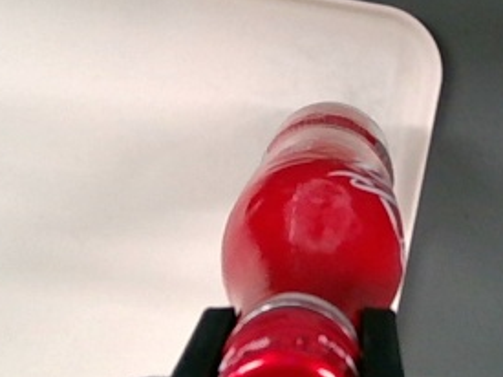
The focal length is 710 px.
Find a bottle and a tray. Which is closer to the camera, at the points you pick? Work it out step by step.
Bottle: pixel (313, 238), depth ~ 17.9 cm
Tray: pixel (4, 138), depth ~ 38.4 cm
Depths: 17.9 < 38.4
Closer to the camera: bottle
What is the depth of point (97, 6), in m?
0.377
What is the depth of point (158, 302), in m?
0.389
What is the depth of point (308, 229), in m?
0.180
